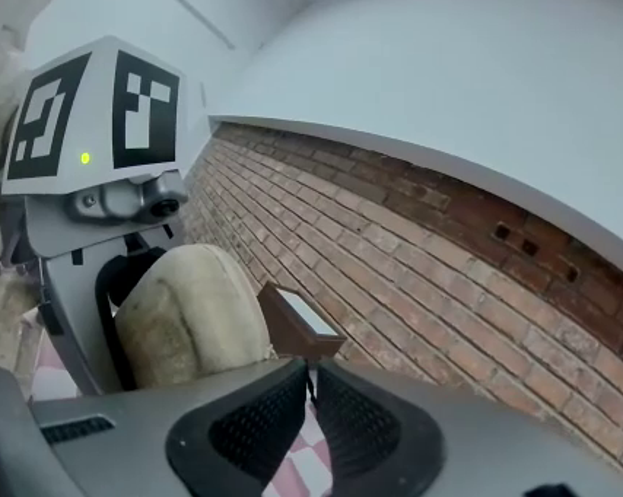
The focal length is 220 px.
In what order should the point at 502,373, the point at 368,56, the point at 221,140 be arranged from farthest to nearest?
the point at 221,140, the point at 368,56, the point at 502,373

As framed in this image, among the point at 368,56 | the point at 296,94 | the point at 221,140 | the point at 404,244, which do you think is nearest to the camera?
the point at 404,244

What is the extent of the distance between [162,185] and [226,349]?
96 millimetres

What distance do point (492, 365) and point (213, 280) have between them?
551 millimetres

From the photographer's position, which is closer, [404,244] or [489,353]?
[489,353]

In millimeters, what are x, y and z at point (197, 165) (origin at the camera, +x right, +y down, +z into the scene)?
(-1025, -750, 1803)

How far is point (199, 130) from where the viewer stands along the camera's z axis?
5.732 ft

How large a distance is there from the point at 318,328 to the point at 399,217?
37.7 cm

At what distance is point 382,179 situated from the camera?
2.172ft

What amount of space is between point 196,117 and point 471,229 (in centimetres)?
217.2

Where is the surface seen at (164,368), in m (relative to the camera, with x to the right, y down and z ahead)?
(-0.064, 0.052, 0.079)

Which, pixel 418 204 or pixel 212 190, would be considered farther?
pixel 212 190

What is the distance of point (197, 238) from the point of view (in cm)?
127.4

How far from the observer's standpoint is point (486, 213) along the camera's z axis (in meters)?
0.46

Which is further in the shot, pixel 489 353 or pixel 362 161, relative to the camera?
pixel 362 161

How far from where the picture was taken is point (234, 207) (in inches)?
44.48

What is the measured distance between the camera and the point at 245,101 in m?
1.23

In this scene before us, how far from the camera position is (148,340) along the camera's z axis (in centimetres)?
8.1

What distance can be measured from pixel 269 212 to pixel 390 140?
1.882 feet

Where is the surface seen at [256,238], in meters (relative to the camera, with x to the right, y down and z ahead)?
(-0.237, -0.044, 0.928)

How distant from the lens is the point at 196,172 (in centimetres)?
175.2

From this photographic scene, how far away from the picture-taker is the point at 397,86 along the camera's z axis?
1.826ft

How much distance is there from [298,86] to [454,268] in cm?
100.6
